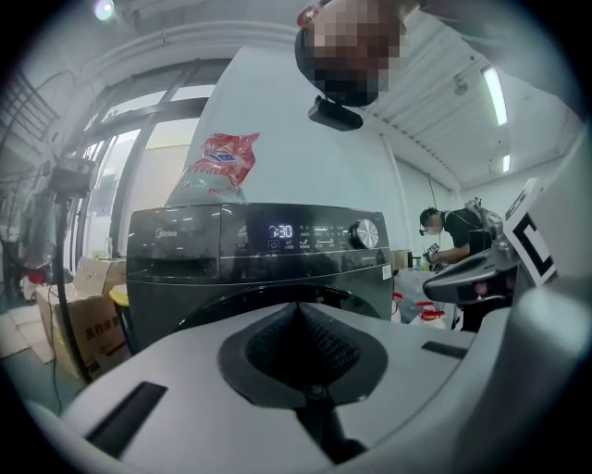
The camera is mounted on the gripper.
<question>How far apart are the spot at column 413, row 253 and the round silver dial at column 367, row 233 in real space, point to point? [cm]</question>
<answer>It comes to 176.9 centimeters.</answer>
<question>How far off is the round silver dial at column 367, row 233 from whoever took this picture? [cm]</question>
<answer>Looks like 28.2 centimeters.</answer>
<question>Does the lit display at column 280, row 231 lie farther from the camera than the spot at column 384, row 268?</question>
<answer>No.</answer>
